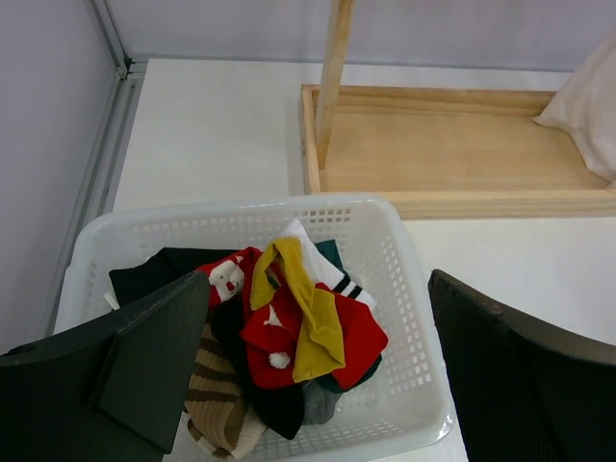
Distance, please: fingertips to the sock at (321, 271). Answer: About 28.2cm.
